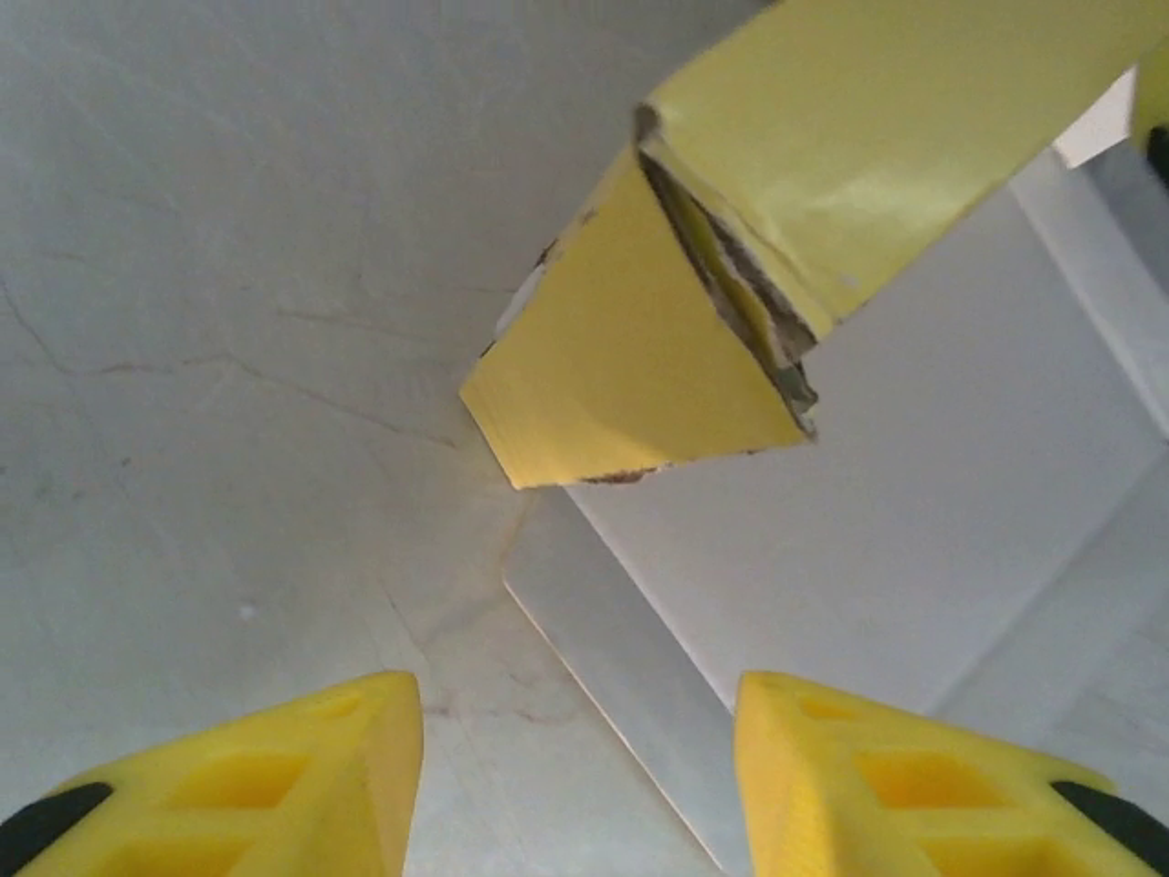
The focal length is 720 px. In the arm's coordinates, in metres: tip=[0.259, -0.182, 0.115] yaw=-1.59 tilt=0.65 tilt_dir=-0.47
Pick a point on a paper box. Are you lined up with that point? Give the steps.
Paper box: pixel (621, 366)
Where the gripper would land, going straight down: (459, 624)
Gap right in the picture ≈ 0.002 m
Gap up in the picture ≈ 0.043 m
Picture right, in the arm's axes = (cos(yaw), sin(yaw)) = (cos(-1.59), sin(-1.59)) = (-0.019, -1.000)
Picture up, in the arm's axes = (-sin(yaw), cos(yaw)) = (1.000, -0.019)
Move = gap right * picture right + gap up * picture up = 0.002 * (-0.019, -1.000) + 0.043 * (1.000, -0.019) = (0.043, -0.003) m
Target = tip + move = (0.259, -0.182) + (0.043, -0.003) = (0.302, -0.185) m
Length of the move = sqrt(0.043^2 + (-0.003)^2) = 0.043 m
Lined up (within 0.02 m)? 0.043 >= 0.02, so no
